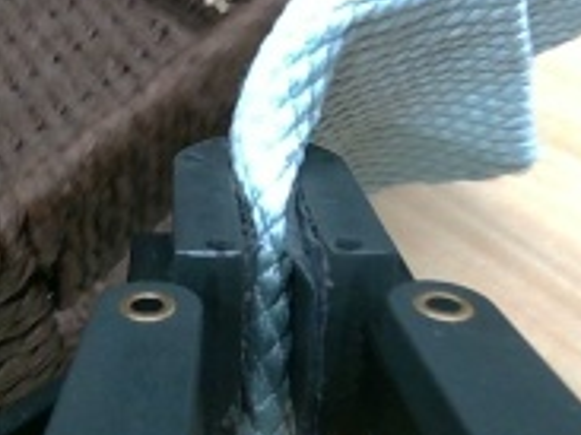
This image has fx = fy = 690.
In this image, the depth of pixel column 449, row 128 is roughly one hundred forty-six millimetres.
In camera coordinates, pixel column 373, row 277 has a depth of seventy-eight millimetres.
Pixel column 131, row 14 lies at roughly two hundred eighty-eight millimetres from the camera.
